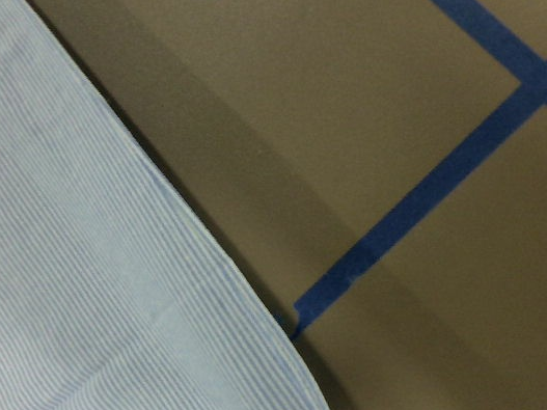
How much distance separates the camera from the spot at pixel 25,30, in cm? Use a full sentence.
Looking through the camera, the spot at pixel 25,30 is about 21.2 cm away.
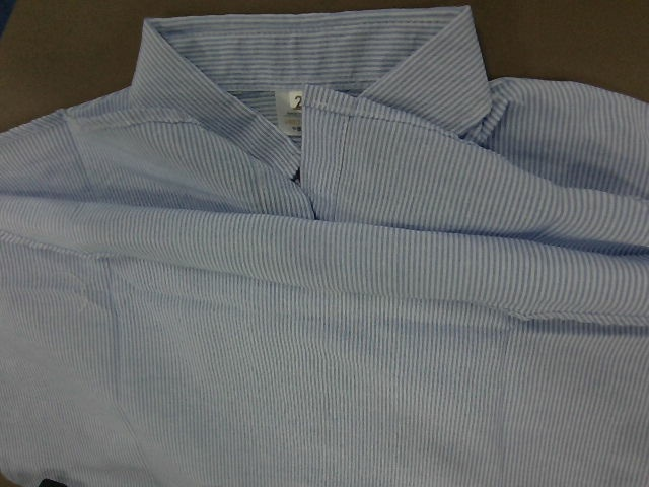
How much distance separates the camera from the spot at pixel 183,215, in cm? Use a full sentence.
Looking through the camera, the spot at pixel 183,215 is about 28.0 cm away.
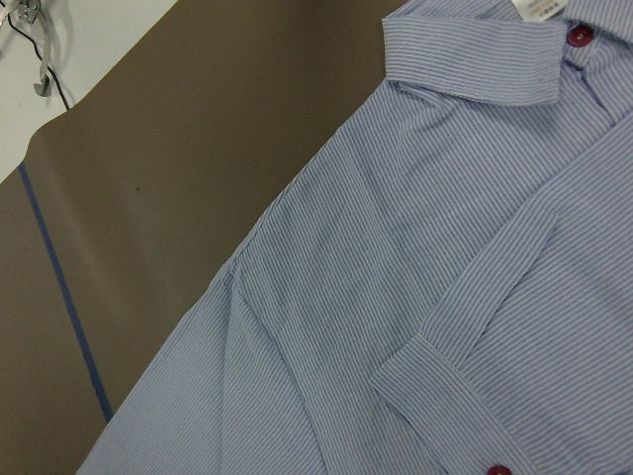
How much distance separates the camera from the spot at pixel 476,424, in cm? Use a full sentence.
Looking through the camera, the spot at pixel 476,424 is about 25.8 cm away.
